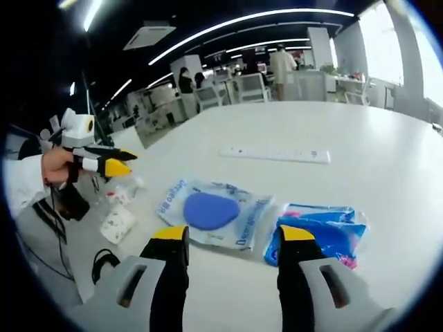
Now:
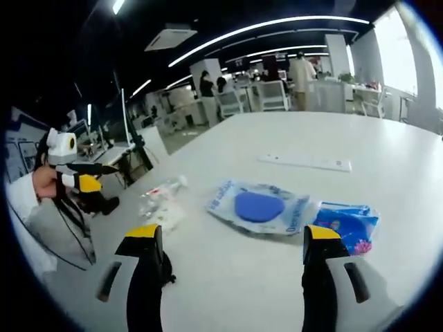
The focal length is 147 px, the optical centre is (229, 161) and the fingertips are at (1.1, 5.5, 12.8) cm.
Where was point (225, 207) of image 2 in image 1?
[175, 210]
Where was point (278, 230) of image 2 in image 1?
[226, 242]
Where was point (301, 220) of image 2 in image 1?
[254, 230]
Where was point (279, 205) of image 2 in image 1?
[233, 208]
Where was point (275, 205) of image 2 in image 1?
[229, 208]
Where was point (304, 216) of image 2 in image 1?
[260, 225]
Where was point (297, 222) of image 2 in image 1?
[249, 233]
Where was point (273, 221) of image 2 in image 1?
[223, 229]
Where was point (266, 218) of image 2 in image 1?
[215, 225]
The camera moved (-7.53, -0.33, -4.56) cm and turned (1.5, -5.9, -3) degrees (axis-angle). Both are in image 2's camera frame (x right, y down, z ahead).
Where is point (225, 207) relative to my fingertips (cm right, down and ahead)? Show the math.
Same point in image 1: (175, 210)
Lens distortion: too large to triangulate
Depth by eye ≈ 31.8 cm
Right of the camera ≈ -0.8 cm
Down from the camera ≈ 10.3 cm
From the fingertips = (right, down, depth) − fingertips = (-0.8, 10.3, 31.8) − (1.1, 5.5, 12.8) = (-1.9, 4.8, 19.0) cm
If I closed now, would that point be between the fingertips? no
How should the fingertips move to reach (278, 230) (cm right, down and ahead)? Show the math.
Same point in image 1: (226, 242)
Lens distortion: too large to triangulate
Depth by eye ≈ 22.0 cm
Right of the camera ≈ 8.4 cm
Down from the camera ≈ 11.8 cm
From the fingertips = (right, down, depth) − fingertips = (8.4, 11.8, 22.0) − (1.1, 5.5, 12.8) = (7.3, 6.3, 9.2) cm
If I closed now, would that point be between the fingertips? no
